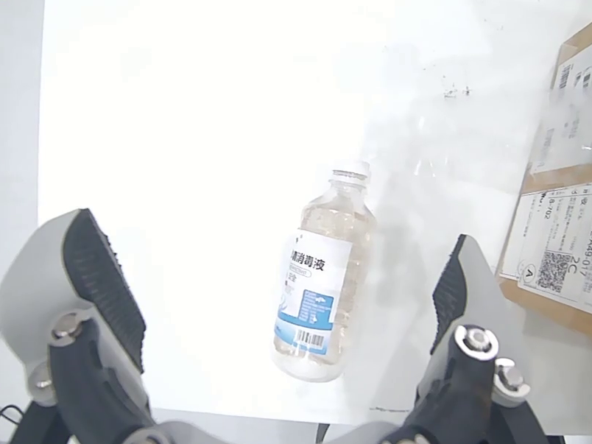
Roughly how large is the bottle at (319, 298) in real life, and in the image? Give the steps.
Actual size ≈ 17.8 cm
Edges: (301, 378), (351, 162)
Size in the image = √((351 - 301)² + (378 - 162)²) = 222 px
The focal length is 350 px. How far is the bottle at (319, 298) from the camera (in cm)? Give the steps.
Distance = focal length × actual size / size in the image = 350 × 17.8 / 222 = 28.1 cm
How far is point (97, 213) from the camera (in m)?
0.358
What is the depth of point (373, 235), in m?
0.332
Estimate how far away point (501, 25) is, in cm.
31.4
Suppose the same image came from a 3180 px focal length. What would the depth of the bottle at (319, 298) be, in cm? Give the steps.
Distance = focal length × actual size / size in the image = 3180 × 17.8 / 222 = 255.0 cm
